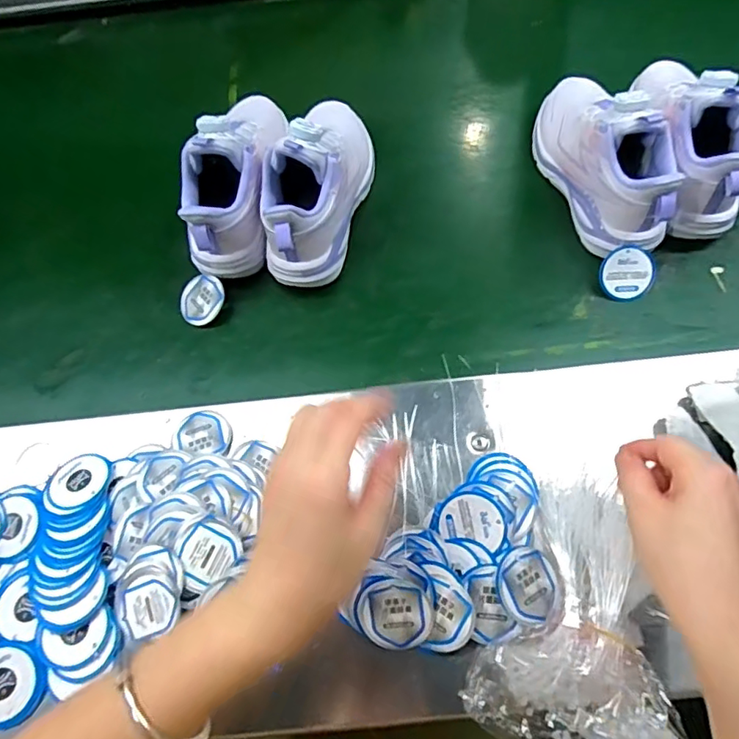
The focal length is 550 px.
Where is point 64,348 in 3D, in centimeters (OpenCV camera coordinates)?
(-29.3, -2.0, 52.2)

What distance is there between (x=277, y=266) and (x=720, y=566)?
0.398 m

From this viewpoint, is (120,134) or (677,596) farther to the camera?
(120,134)

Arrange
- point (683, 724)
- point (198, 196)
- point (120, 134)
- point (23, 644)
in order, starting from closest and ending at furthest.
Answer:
1. point (683, 724)
2. point (23, 644)
3. point (198, 196)
4. point (120, 134)

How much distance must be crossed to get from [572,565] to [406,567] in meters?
0.113

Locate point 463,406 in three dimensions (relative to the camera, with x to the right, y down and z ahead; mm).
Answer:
(76, 30, 444)

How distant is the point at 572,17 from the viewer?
0.643 metres

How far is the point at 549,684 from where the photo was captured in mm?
343

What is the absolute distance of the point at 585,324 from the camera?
498 mm

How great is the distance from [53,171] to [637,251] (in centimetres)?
59.7

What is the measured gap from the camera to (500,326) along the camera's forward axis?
0.505 metres

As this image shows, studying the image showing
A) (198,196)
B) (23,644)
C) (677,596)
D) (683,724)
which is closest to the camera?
(677,596)

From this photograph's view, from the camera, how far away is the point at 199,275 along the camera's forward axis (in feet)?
1.725

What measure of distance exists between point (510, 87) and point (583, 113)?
140 mm

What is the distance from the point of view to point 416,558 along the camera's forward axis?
38.0cm

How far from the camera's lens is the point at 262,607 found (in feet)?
0.891

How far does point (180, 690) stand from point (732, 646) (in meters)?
0.265

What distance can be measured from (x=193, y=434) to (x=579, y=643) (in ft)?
1.032

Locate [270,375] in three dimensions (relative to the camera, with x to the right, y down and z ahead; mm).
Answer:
(-89, 5, 489)

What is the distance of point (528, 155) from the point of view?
57.3cm

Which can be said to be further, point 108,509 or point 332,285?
point 332,285

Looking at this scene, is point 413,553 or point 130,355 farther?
point 130,355

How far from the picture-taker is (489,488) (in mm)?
402
